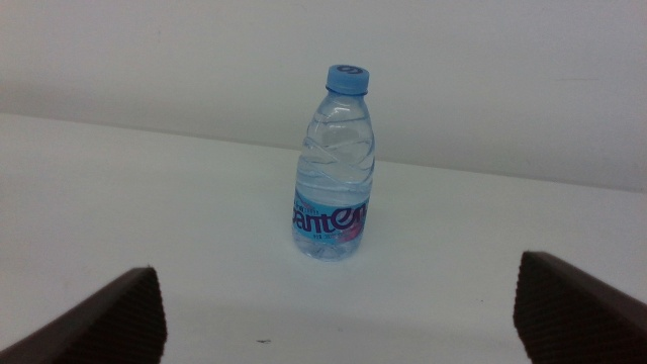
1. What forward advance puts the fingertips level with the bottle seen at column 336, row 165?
0.229m forward.
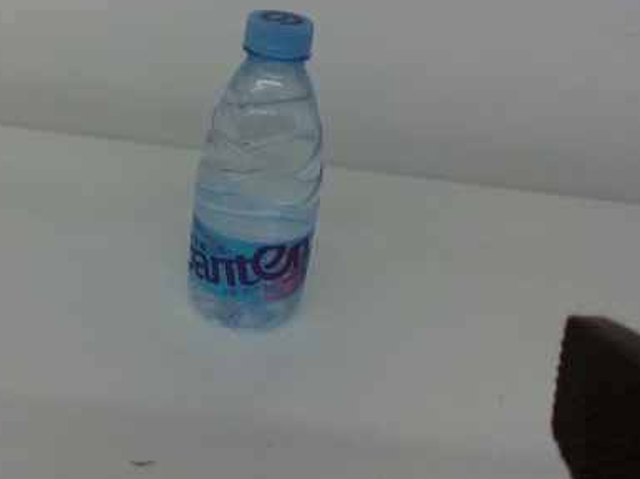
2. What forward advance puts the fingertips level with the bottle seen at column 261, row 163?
0.229m forward.
